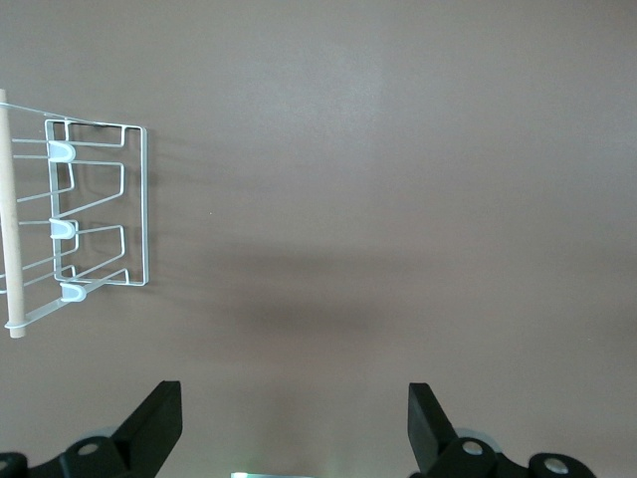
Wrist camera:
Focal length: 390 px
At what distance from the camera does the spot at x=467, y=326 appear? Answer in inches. Approximately 23.4in.
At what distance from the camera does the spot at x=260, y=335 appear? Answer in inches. Approximately 23.5in.
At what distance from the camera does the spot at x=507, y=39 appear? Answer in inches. Approximately 20.0in.
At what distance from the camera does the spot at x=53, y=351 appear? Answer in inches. Approximately 23.6in.
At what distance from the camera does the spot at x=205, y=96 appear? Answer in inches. Approximately 20.5in.
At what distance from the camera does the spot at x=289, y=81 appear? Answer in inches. Approximately 20.4in.
